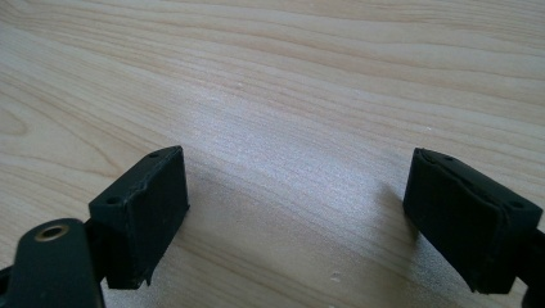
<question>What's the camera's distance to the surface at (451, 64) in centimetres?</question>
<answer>13.3</answer>
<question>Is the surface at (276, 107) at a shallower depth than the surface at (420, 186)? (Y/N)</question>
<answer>N</answer>
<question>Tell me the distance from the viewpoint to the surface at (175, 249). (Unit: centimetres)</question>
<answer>9.5</answer>
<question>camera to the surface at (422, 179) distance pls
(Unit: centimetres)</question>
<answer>8.1</answer>
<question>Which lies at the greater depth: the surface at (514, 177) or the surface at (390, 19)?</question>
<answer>surface at (390, 19)</answer>
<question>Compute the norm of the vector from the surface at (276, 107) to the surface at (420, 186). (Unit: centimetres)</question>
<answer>6.5</answer>
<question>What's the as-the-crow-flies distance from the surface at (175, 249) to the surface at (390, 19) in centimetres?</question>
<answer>15.1</answer>
